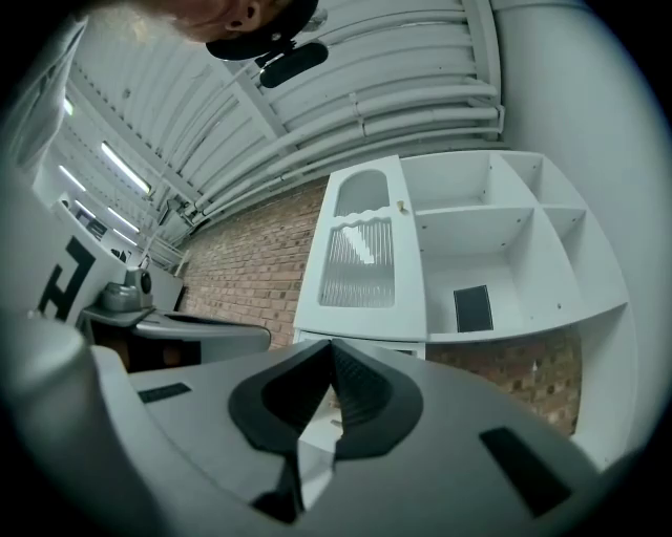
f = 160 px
point (202, 211) farther than point (461, 261) by = 132.3 centimeters
point (285, 337) vs point (397, 176) farther = point (285, 337)
point (391, 254) depth value = 37.6 centimeters
point (296, 136) z distance from camera = 97.9 centimeters
point (391, 254) to point (285, 337) straight line = 63.8 centimeters
distance point (296, 136) to point (202, 211) = 184.2 centimeters
sensor-to-point (340, 138) distance = 97.3 centimeters
